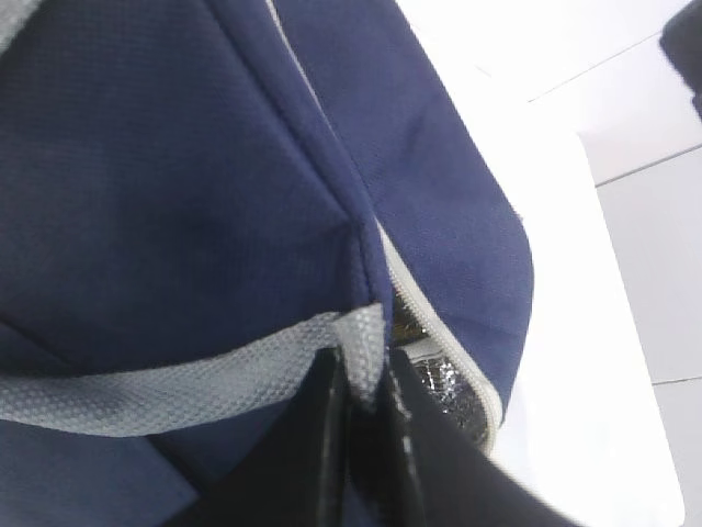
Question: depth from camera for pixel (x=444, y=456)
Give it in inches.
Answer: 3.2in.

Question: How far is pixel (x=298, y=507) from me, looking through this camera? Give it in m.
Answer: 0.069m.

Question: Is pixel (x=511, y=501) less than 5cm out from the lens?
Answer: No.

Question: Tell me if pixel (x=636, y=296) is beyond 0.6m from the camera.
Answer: Yes.

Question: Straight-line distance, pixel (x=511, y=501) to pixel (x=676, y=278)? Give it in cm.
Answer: 97.9cm.

